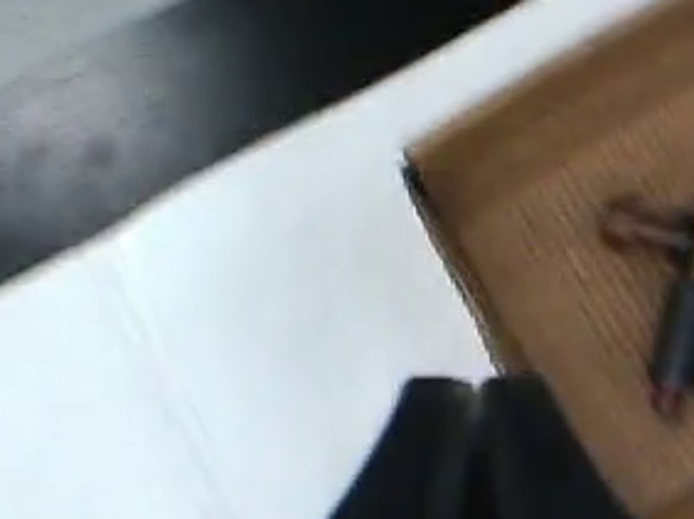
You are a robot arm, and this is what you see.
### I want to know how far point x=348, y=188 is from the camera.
41.8 cm.

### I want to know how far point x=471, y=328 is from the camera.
40.9 cm.

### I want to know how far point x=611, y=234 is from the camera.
40.3 cm.

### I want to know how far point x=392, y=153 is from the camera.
41.7 cm.

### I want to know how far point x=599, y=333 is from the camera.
40.2 cm.

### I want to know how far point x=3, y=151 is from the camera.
43.5 cm.

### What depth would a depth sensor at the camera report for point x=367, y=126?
41.9 cm.

